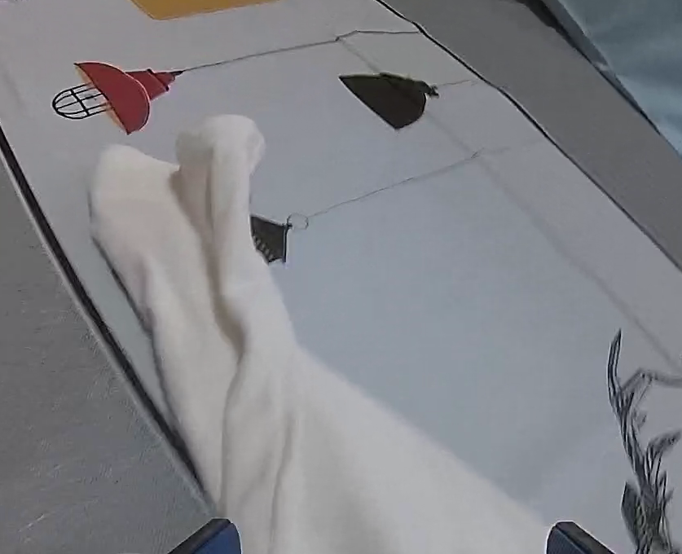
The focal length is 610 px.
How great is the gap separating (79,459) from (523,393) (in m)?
0.182

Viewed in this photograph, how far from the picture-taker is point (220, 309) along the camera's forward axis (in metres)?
0.242

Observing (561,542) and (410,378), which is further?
(410,378)

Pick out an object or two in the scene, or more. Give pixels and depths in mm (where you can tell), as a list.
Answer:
- pale printed strip (454, 230): 308 mm
- crumpled cuff (201, 165)

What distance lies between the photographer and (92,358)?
21.4 cm

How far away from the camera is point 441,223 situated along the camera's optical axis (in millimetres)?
308

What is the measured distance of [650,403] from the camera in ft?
0.885

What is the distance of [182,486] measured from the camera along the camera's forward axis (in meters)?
0.193

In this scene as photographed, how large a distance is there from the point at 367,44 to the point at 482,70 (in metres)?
0.090

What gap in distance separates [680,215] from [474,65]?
19.0 cm

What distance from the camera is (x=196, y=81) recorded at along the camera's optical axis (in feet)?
1.101

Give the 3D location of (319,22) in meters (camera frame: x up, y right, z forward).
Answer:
(0.186, -0.019, 0.417)

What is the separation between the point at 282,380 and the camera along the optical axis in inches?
8.99

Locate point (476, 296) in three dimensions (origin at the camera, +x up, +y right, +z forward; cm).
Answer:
(-0.9, 6.3, 28.2)

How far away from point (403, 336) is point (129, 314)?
0.113m

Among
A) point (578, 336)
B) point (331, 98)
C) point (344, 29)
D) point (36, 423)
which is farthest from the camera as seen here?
point (344, 29)

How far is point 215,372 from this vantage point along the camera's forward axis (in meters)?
0.224

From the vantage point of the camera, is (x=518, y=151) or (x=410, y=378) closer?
(x=410, y=378)
